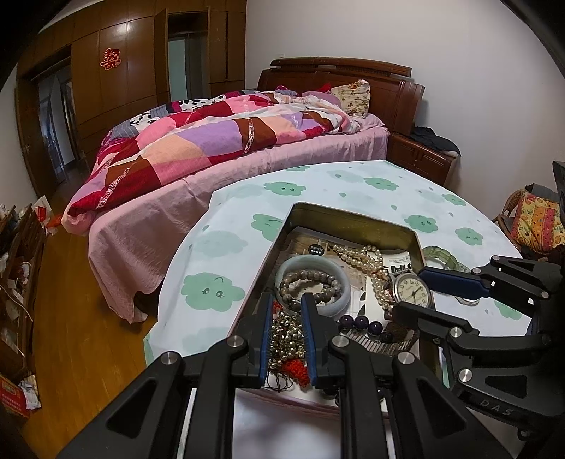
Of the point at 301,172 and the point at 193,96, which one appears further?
the point at 193,96

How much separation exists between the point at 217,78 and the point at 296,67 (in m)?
1.307

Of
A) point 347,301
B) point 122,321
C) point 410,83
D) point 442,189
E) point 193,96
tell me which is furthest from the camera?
point 193,96

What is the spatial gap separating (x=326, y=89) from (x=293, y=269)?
2.000 m

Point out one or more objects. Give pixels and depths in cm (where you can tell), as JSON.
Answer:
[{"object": "patchwork quilt", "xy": [219, 141], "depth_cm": 75.7}, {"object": "green glass bangle", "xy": [441, 256]}, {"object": "grey bead bracelet", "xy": [307, 274]}, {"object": "open metal tin", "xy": [353, 216], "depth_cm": 23.6}, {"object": "silver wristwatch", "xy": [413, 291], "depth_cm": 13.3}]

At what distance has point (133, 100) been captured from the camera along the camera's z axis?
185.8 centimetres

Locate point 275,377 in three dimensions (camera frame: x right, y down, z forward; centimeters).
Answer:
(-0.7, 9.7, 13.6)

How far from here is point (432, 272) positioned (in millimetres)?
132

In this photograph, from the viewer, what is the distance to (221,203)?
33.6 cm

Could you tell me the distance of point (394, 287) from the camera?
5.26 inches

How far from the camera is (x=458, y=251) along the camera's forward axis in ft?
0.839

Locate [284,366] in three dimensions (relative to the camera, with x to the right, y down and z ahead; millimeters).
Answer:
(-1, 88, 138)

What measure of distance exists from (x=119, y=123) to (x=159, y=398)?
128.86 inches

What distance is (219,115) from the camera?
941 mm

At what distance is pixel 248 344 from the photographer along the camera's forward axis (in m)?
0.079

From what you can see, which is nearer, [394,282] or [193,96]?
[394,282]

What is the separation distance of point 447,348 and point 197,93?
383.2 cm

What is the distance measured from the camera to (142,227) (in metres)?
0.611
